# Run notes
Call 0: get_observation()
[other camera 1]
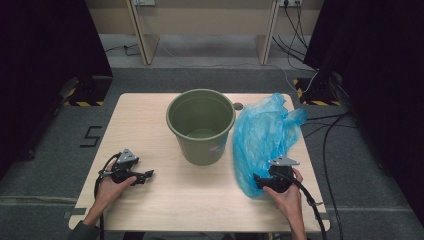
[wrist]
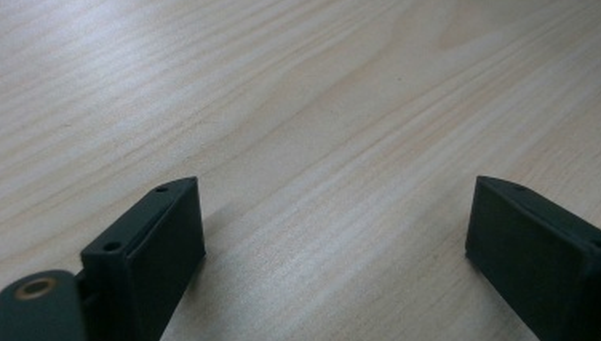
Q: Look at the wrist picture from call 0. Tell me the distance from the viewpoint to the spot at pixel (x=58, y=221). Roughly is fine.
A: 11 centimeters
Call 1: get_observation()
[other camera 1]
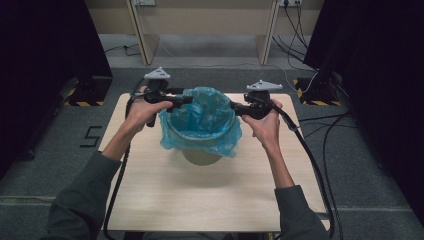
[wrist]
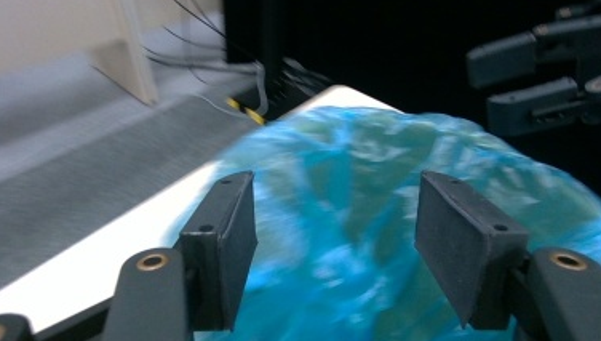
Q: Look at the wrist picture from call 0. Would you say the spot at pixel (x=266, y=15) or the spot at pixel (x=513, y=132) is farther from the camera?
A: The spot at pixel (x=266, y=15)
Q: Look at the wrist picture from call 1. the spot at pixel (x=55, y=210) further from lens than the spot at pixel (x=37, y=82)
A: No
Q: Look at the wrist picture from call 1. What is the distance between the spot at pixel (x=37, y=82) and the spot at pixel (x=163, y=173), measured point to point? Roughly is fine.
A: 97 centimeters
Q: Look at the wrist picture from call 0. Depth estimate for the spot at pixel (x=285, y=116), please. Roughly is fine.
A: 13 centimeters
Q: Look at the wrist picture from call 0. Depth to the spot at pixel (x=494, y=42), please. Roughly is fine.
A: 14 centimeters
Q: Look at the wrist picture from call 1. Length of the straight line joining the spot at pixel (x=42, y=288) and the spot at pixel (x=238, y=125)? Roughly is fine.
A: 131 centimeters
